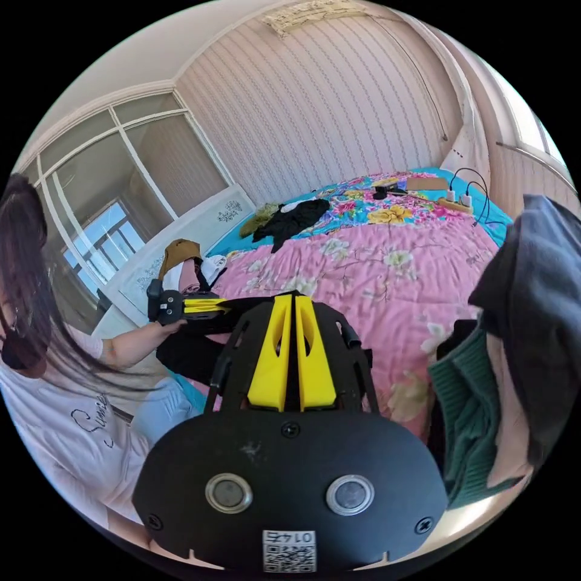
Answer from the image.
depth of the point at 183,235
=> 127.0 centimetres.
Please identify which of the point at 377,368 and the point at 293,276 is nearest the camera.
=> The point at 377,368.
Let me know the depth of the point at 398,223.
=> 55.0 centimetres.
